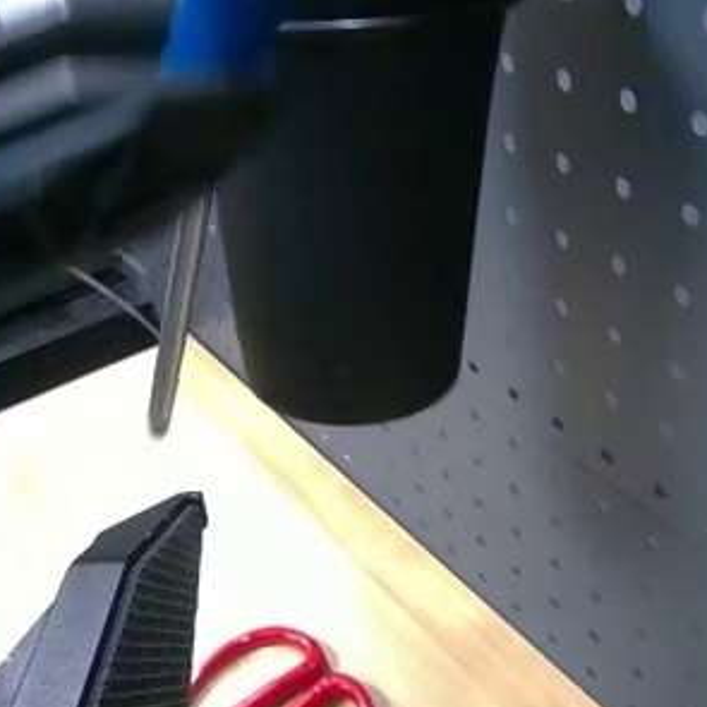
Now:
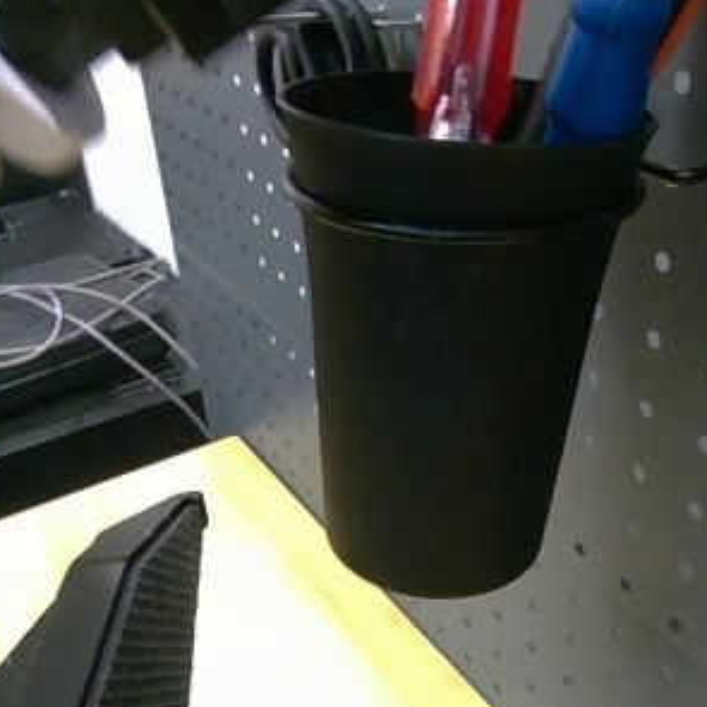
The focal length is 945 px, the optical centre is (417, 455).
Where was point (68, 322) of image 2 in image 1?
hidden
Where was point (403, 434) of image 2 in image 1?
[303, 251]
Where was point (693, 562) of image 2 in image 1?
[617, 388]
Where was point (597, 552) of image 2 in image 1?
[529, 393]
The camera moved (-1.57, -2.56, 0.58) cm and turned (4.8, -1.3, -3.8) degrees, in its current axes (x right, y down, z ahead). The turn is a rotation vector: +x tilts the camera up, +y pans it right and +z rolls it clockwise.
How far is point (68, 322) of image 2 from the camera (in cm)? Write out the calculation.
Same point in image 1: hidden, so can't triangulate
Depth by eye ≈ 88.8 cm
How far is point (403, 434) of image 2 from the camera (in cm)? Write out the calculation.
Same point in image 1: (303, 251)
Lens distortion: small
Corrected for the turn = (303, 251) rotated by (-4.8, 1.3, 3.8) degrees = (337, 327)
Shift in y = 327 − 434 = -107 px
Pixels from centre = 327 − 455 = -128 px
Depth = (focal length × move down − pixels from centre × move ahead) ÷ shift = (945 × (-2.56) − (-128) × 0.58) ÷ (-107) = (-2419.2 − (-74.24)) ÷ (-107) = -2344.96 ÷ (-107) = 21.9 cm
